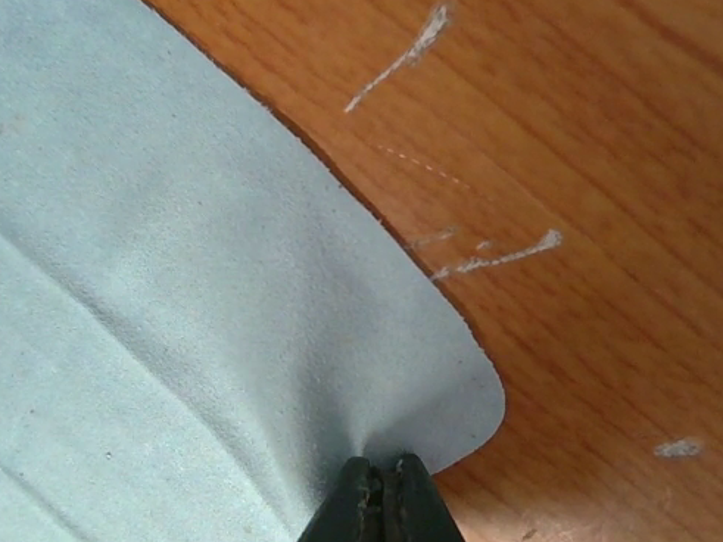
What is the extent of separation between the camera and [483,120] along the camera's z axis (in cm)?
7.6

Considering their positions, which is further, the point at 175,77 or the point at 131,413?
the point at 131,413

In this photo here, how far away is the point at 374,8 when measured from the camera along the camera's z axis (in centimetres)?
7.7

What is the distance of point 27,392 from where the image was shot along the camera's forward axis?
0.117 meters

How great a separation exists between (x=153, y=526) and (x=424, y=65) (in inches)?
4.02

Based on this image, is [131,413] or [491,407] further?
[131,413]

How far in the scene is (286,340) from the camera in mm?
94

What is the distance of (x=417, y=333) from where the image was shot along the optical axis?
8.7cm

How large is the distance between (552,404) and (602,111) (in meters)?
0.042

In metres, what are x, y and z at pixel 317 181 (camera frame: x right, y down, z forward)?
(-0.006, -0.013, 0.085)

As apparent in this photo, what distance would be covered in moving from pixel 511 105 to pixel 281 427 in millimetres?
64

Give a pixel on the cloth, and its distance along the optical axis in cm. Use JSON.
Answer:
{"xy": [128, 299], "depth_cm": 10.2}

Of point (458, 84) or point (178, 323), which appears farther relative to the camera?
point (178, 323)

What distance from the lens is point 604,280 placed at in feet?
0.252

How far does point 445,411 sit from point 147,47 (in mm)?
72

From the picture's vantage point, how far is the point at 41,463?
0.122 metres

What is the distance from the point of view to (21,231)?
10.5cm

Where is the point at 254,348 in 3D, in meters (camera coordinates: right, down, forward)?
(-0.018, 0.013, 0.096)
